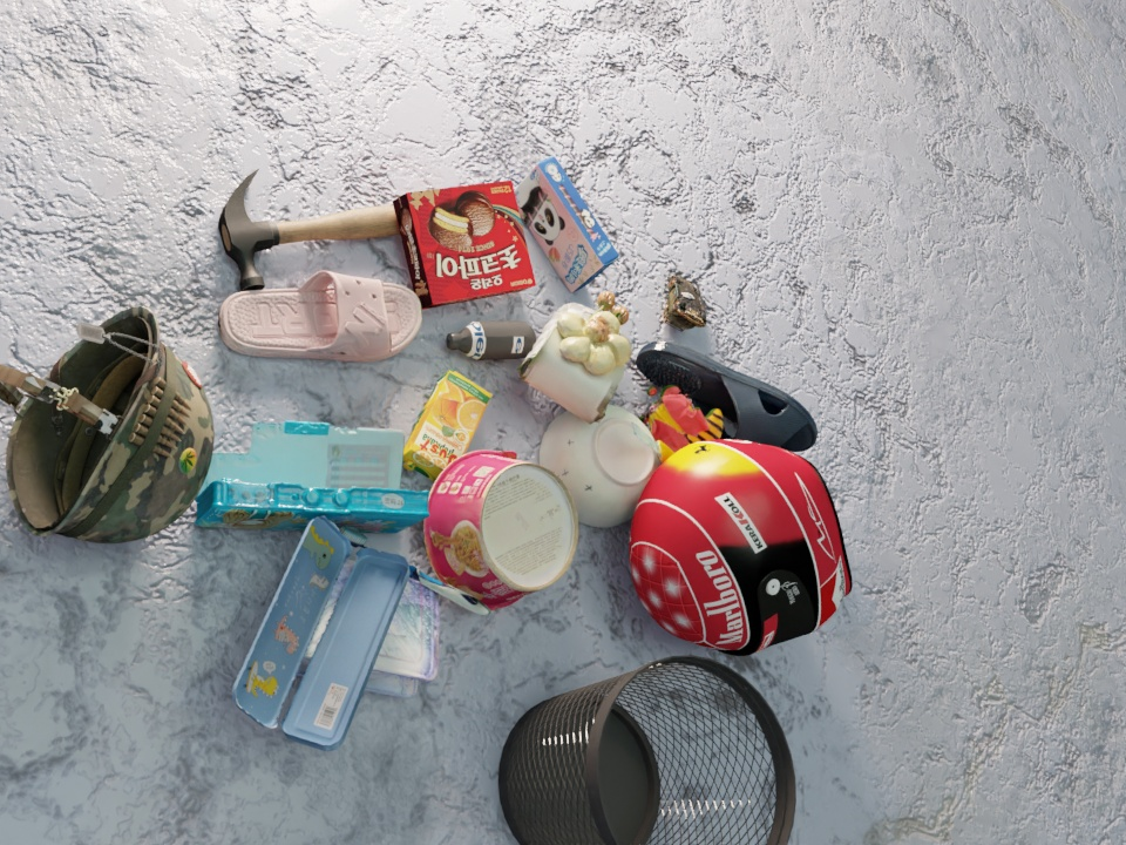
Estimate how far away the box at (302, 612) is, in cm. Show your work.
Opposite edges: (374, 548), (288, 737)
Physical span ≈ 19.6 cm
Apparent span = √((374 − 288)² + (737 − 548)²) = 208 px
Focal length ≈ 1080 px
Distance from the camera = focal length × physical span / apparent span = 1080 × 19.6 / 208 = 101.8 cm
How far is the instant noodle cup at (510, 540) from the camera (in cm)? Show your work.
Opposite edges: (494, 450), (494, 611)
Physical span ≈ 17.5 cm
Apparent span = 611 − 450 = 161 px
Distance from the camera = focal length × physical span / apparent span = 1080 × 17.5 / 161 = 117.4 cm
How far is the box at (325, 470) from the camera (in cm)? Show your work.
Opposite edges: (200, 489), (427, 495)
Physical span ≈ 23.6 cm
Apparent span = √((427 − 200)² + (495 − 489)²) = 227 px
Distance from the camera = focal length × physical span / apparent span = 1080 × 23.6 / 227 = 112.3 cm
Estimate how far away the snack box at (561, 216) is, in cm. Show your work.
Opposite edges: (530, 173), (597, 275)
Physical span ≈ 15.5 cm
Apparent span = √((597 − 530)² + (275 − 173)²) = 122 px
Distance from the camera = focal length × physical span / apparent span = 1080 × 15.5 / 122 = 137.2 cm
